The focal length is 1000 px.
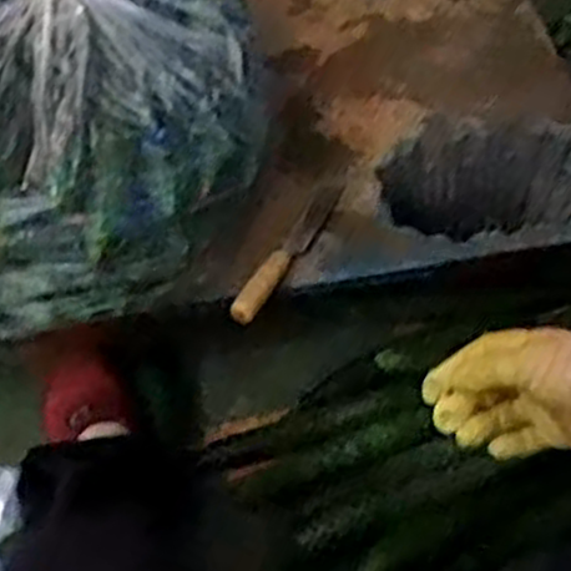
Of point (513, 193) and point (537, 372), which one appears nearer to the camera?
point (537, 372)

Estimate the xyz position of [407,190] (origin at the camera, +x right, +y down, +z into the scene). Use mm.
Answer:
(132, -103, 1075)

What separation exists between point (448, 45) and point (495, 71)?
0.073 m

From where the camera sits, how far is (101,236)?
33.42 inches

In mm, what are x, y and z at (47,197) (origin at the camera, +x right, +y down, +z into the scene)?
(-196, -73, 819)

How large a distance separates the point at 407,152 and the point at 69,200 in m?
0.421

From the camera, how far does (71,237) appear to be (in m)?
0.837

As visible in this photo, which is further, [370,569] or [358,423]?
[358,423]

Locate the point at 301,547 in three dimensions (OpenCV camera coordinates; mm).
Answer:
(14, 242, 927)

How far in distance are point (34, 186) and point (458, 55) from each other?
2.226 feet

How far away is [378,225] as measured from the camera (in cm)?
103.8

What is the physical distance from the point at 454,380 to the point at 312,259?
1.173ft

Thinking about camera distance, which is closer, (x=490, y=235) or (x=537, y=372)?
(x=537, y=372)

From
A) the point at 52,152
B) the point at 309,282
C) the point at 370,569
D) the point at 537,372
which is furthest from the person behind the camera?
the point at 309,282

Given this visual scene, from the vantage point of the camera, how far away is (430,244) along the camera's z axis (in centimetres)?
102.7

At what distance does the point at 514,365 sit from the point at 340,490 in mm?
387

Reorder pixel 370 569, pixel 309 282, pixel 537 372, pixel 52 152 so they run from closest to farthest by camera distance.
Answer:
1. pixel 537 372
2. pixel 52 152
3. pixel 370 569
4. pixel 309 282

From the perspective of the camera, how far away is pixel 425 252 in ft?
3.364

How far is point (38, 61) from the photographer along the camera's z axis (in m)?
0.864

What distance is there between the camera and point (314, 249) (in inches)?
39.40

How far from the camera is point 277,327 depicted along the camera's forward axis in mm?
1077

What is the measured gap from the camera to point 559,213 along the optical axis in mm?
1089

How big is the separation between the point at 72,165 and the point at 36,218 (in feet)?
0.176
